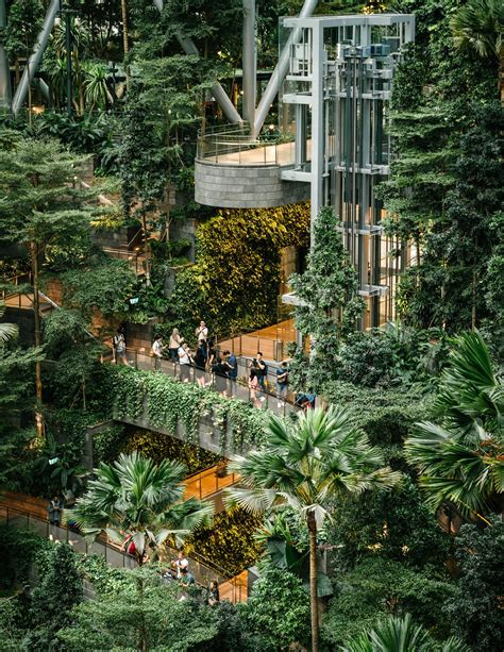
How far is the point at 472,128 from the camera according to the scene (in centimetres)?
3117

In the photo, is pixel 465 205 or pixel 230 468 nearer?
pixel 230 468

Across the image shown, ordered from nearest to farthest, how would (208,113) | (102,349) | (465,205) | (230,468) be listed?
(230,468), (465,205), (102,349), (208,113)

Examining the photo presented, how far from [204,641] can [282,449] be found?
4215 millimetres

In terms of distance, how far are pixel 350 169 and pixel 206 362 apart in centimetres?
612

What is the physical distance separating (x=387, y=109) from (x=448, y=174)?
3.62 m

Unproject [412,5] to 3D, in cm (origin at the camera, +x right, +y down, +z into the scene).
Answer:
(410, -820, 3594)

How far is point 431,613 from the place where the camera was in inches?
951

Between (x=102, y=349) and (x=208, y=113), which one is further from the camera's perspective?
(x=208, y=113)

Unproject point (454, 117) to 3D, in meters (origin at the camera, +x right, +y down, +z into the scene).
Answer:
(4.69, -4.82, 32.47)

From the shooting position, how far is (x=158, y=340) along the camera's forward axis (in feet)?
121

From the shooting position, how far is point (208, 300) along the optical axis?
132ft

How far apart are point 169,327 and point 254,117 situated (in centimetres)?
733

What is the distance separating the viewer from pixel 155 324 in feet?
127

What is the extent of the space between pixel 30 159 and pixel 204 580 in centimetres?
1222

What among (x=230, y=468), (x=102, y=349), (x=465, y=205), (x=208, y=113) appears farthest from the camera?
(x=208, y=113)

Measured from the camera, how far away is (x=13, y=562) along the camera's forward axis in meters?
33.5

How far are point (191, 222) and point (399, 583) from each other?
18.2m

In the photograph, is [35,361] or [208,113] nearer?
[35,361]

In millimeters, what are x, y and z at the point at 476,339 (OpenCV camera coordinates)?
(3618, 222, 22578)

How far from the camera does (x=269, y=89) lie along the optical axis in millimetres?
41062

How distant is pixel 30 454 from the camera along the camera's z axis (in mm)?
35531

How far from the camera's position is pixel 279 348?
3688 cm
